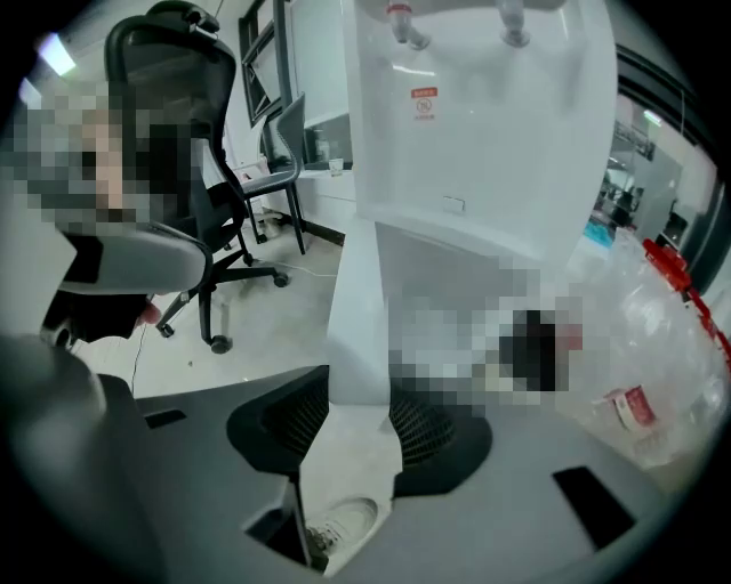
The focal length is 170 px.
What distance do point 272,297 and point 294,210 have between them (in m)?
0.448

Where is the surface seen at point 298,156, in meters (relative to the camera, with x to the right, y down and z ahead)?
(-0.276, -0.574, 0.629)

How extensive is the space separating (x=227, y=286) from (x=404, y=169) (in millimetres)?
996

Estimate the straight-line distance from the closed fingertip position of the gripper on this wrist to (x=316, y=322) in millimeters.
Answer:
535

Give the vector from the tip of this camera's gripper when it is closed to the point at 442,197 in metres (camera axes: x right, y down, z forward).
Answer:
(0.114, -0.170, 0.094)

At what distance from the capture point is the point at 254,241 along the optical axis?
1.192 meters

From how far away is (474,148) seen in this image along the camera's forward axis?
14.0 cm

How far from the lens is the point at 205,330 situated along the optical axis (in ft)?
1.584

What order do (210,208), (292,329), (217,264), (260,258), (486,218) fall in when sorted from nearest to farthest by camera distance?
1. (486,218)
2. (210,208)
3. (292,329)
4. (217,264)
5. (260,258)

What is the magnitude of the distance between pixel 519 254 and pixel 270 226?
5.423 ft

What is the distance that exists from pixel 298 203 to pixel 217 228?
0.739 m

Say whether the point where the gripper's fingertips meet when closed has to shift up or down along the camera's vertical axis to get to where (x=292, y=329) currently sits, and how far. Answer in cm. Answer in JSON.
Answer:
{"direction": "down", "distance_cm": 10.1}

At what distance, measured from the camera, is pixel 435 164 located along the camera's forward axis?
181 millimetres

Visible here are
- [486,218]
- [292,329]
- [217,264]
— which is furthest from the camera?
[217,264]

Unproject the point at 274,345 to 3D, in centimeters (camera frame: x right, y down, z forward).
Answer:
(-30.2, 20.3, 54.8)

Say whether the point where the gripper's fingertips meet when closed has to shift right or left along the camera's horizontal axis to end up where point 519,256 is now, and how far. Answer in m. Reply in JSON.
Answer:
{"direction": "right", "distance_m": 0.180}

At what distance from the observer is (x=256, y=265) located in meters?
0.928

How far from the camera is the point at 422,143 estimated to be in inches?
6.85

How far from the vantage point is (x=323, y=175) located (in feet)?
2.834

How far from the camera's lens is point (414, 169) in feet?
0.664

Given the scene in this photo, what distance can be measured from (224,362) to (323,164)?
1.362 metres

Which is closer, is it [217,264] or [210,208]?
[210,208]

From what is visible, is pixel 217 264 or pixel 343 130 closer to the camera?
pixel 217 264

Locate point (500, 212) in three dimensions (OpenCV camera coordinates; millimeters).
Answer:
(161, -86, 159)

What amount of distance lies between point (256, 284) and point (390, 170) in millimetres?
823

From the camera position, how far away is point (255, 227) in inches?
41.98

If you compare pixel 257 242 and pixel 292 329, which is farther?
pixel 257 242
